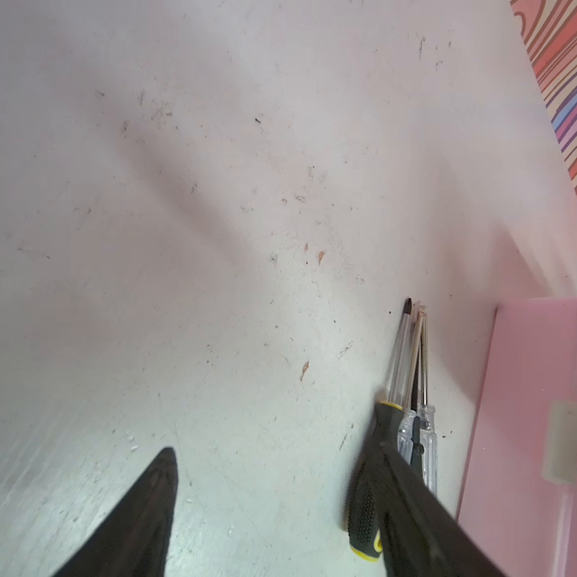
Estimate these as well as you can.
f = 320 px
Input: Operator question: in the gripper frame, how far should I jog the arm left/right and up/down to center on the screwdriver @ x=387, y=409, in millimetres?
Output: right 77 mm / down 76 mm
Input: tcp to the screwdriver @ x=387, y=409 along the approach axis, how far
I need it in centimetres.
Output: 9.2 cm
